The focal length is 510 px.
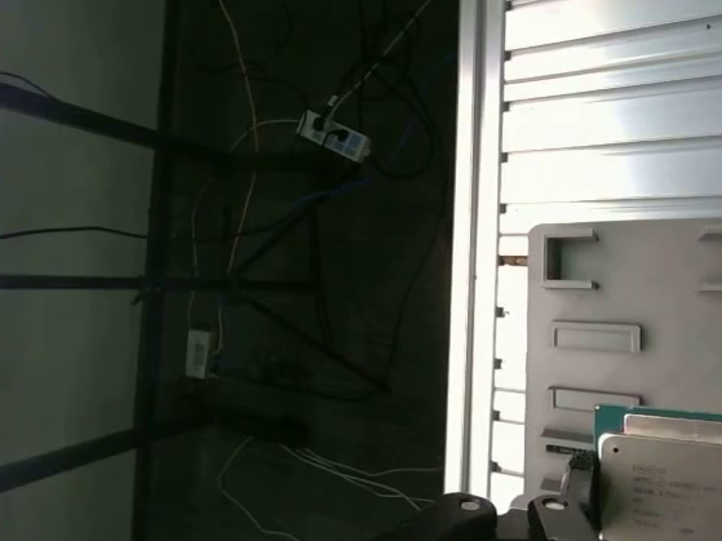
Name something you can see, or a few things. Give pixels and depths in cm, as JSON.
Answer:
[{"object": "tray", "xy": [659, 284], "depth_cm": 31.2}, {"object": "cpu", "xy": [691, 489], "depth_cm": 11.6}]

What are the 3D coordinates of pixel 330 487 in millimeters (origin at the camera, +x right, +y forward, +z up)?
(-77, 1268, -542)

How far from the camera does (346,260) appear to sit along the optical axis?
1.268 meters

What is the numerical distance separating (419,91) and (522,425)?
3.299 feet

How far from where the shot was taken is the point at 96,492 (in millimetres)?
1451

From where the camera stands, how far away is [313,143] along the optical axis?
1.334 meters

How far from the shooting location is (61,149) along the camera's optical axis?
1326mm

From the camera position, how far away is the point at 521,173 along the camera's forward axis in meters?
0.357

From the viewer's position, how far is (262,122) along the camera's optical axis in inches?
55.21

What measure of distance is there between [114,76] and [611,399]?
4.973 ft

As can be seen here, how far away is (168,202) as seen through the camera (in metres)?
1.531

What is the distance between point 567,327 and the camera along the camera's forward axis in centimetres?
32.6

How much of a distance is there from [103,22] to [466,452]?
4.934ft

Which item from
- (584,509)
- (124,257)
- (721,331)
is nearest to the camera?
(584,509)

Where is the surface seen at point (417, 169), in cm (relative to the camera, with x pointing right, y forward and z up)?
(13.3, 119.5, 23.4)

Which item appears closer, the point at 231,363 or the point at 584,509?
the point at 584,509

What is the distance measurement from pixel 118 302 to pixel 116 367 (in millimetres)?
190

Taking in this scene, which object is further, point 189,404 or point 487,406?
point 189,404
